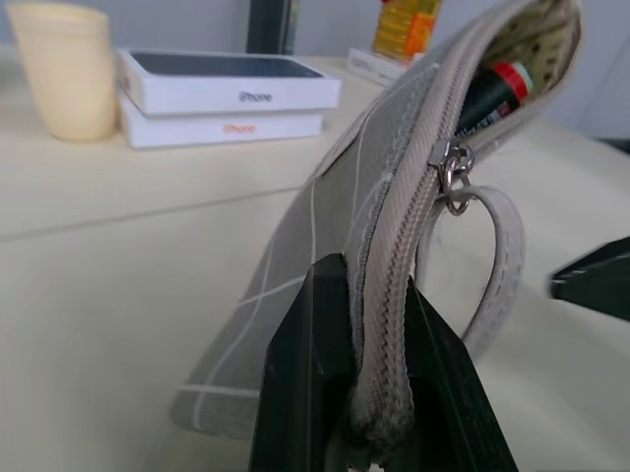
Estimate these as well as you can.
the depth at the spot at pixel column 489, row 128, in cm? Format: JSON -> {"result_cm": 10.7}
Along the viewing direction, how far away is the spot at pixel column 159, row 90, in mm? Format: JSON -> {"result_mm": 286}
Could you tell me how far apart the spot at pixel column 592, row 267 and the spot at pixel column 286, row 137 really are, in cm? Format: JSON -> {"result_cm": 29.2}
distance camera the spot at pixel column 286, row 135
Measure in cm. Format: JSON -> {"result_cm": 36.6}
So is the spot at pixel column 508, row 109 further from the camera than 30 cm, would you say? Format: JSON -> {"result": false}
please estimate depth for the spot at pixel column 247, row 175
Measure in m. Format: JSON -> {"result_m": 0.301}
